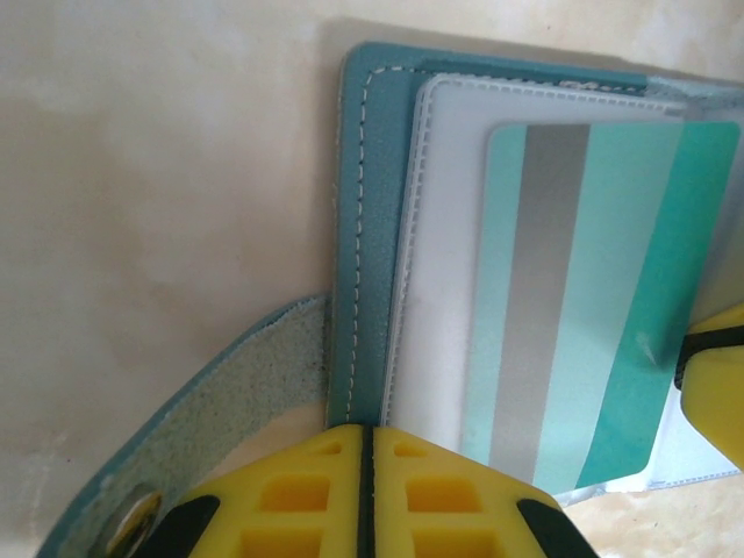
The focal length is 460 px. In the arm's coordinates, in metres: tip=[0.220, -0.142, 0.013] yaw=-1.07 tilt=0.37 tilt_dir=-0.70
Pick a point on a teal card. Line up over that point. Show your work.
Teal card: at (600, 212)
Going straight down, the gripper lands at: (362, 439)
Gap right in the image ~ 0.045 m
Gap up in the image ~ 0.048 m
Image right, in the arm's axes = (cos(yaw), sin(yaw)) = (cos(-1.07), sin(-1.07)) = (0.480, -0.877)
Image up, in the arm's axes = (-sin(yaw), cos(yaw)) = (0.877, 0.480)
Move = gap right * image right + gap up * image up = 0.045 * (0.480, -0.877) + 0.048 * (0.877, 0.480) = (0.064, -0.016) m
Goal = tip + move = (0.220, -0.142) + (0.064, -0.016) = (0.284, -0.158) m
Length of the move = sqrt(0.064**2 + (-0.016)**2) = 0.066 m
Already lined up (within 0.02 m)? 0.066 >= 0.02, so no
